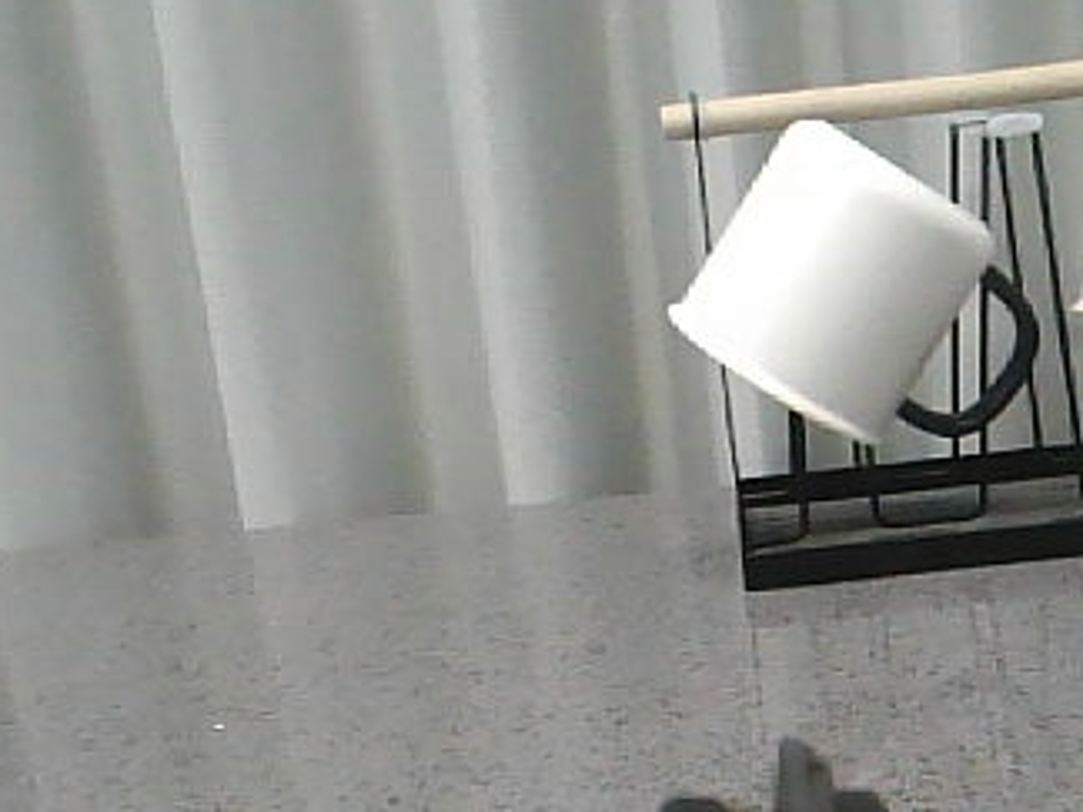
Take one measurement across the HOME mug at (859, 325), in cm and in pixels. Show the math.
Physical size ≈ 8.7 cm
Endpoints: (803, 413), (943, 197)
Size in pixels = √((943 − 803)² + (413 − 197)²) = 257 px
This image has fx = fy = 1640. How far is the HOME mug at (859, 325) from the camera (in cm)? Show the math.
Depth = focal length × physical size ÷ size in pixels = 1640 × 8.7 ÷ 257 = 55.5 cm
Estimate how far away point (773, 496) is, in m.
0.721
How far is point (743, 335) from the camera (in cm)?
56.4
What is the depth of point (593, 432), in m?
0.792
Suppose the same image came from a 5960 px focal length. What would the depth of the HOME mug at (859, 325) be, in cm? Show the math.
Depth = focal length × physical size ÷ size in pixels = 5960 × 8.7 ÷ 257 = 201.8 cm
